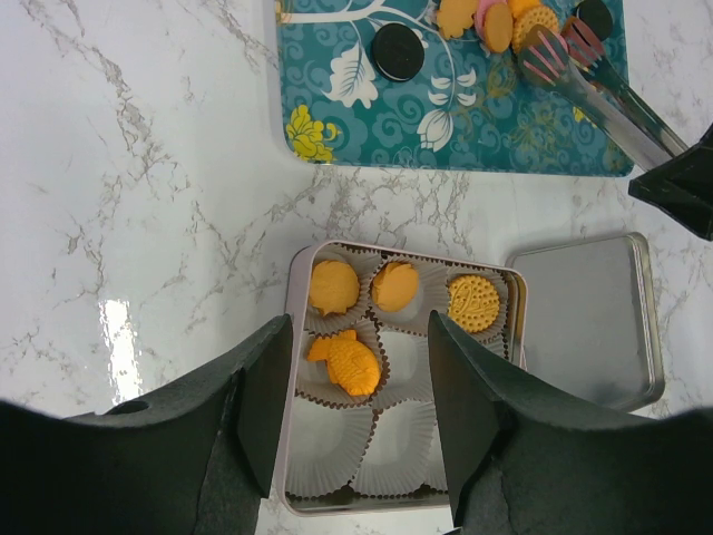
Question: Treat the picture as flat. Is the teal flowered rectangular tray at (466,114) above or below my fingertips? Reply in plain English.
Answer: In the picture, the teal flowered rectangular tray at (466,114) is above the fingertips.

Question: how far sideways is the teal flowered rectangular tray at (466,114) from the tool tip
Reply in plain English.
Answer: Measured left/right from the fingertips, the teal flowered rectangular tray at (466,114) sits 9.7 centimetres to the right.

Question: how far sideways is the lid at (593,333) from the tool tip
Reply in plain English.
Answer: Measured left/right from the fingertips, the lid at (593,333) sits 24.1 centimetres to the right.

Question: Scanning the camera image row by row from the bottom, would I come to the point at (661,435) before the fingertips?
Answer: Yes.

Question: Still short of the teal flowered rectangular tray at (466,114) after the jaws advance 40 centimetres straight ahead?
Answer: No.

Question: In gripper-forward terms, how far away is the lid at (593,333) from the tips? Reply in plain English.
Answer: The fingertips would draw even with the lid at (593,333) after a forward move of 15.4 centimetres.

